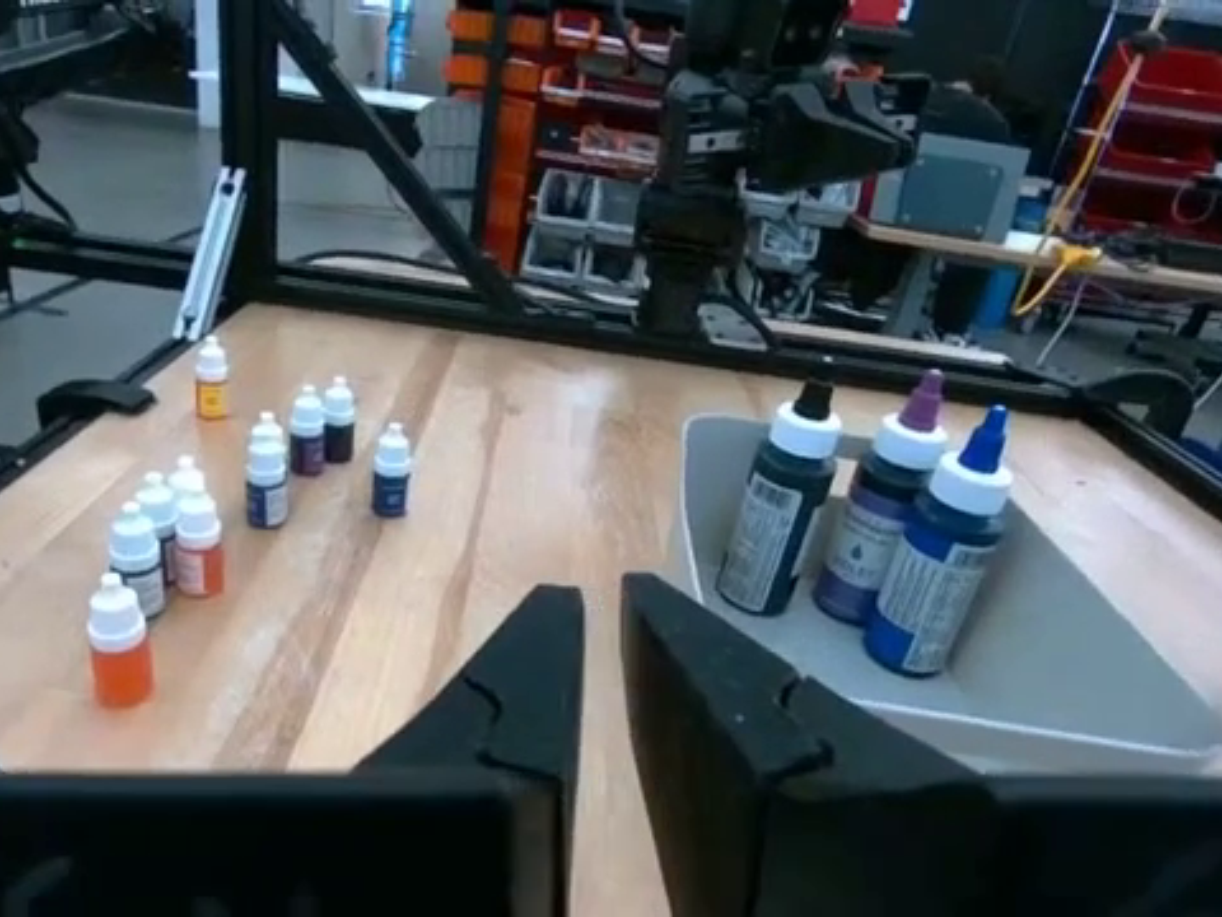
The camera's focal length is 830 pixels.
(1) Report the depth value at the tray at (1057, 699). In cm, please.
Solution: approx. 28.8 centimetres
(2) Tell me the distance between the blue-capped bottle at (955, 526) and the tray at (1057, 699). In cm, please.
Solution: approx. 7.0 centimetres
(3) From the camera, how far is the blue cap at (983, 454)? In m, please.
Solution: approx. 0.315 metres
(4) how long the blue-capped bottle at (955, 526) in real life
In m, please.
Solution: approx. 0.117 metres
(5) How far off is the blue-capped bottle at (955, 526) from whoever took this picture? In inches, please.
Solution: approx. 12.6 inches
